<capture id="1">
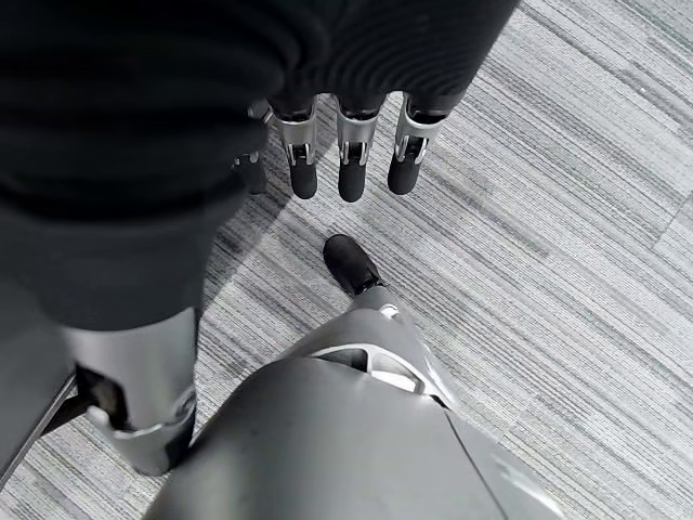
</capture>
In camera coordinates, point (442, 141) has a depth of 57.4 centimetres.
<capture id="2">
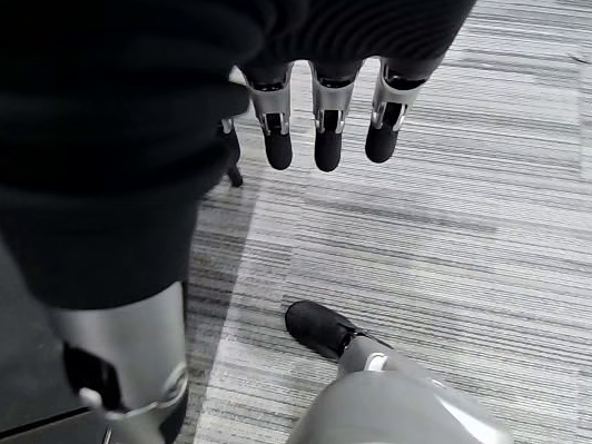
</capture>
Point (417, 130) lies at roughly 63.8 centimetres from the camera.
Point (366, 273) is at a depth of 56.5 centimetres.
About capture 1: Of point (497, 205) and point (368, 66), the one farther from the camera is point (497, 205).
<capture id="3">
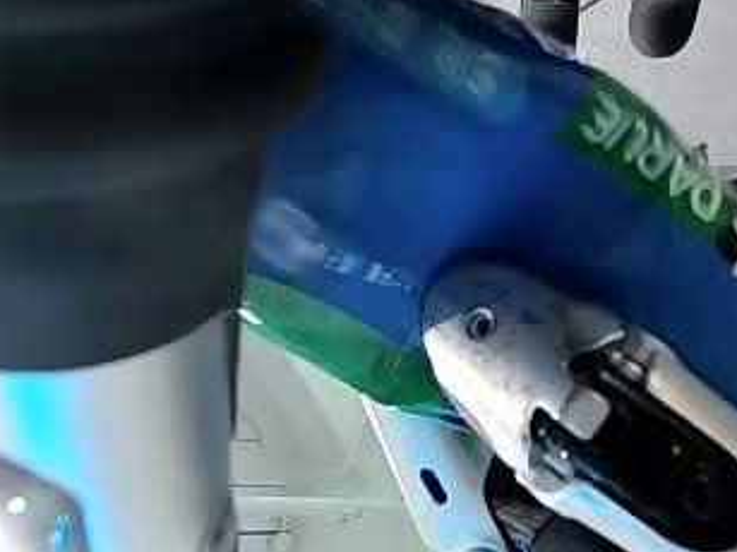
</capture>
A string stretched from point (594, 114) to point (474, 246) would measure 3.4 centimetres.
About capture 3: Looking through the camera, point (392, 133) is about 12.9 centimetres away.
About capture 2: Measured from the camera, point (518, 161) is 59.9 centimetres away.
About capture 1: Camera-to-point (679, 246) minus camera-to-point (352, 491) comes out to 47.3 centimetres.
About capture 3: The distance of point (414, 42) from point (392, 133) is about 1.7 centimetres.
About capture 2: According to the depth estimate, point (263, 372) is 53.6 centimetres from the camera.
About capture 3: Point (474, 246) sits 13.2 centimetres from the camera.
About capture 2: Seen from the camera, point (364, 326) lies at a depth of 53.9 centimetres.
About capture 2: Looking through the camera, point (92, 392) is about 6.2 centimetres away.
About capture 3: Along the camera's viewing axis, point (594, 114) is 13.5 centimetres out.
